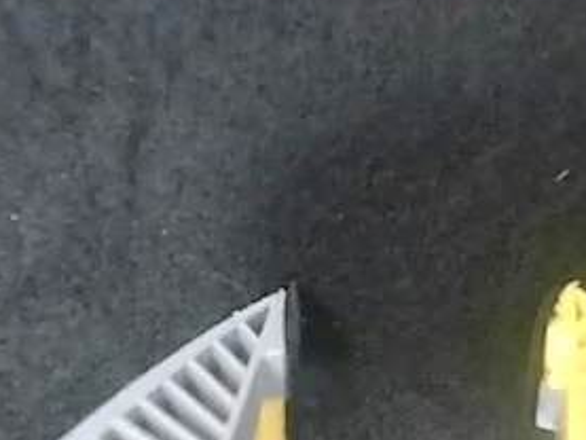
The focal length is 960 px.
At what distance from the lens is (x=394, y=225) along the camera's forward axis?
11.7 cm

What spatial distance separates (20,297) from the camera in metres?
0.123

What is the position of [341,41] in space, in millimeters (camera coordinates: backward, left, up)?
(-110, -6, 21)

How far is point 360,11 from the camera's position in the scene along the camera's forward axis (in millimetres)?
109

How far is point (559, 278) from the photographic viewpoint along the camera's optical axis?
0.118 metres

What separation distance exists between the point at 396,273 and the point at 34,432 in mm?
51

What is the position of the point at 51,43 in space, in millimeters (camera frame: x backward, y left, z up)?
(-112, 27, 20)

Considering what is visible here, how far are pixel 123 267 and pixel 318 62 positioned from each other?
0.035 metres

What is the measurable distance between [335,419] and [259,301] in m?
0.019

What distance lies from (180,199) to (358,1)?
32 mm

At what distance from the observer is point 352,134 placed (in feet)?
0.373

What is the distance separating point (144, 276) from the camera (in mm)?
121

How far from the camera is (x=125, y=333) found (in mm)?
124

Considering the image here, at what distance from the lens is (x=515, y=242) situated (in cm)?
11.7

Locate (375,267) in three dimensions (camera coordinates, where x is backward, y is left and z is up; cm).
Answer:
(-11.9, -1.0, -0.6)

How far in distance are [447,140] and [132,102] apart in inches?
1.46

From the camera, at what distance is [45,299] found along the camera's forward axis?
0.123 metres

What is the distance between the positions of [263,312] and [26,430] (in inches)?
1.46
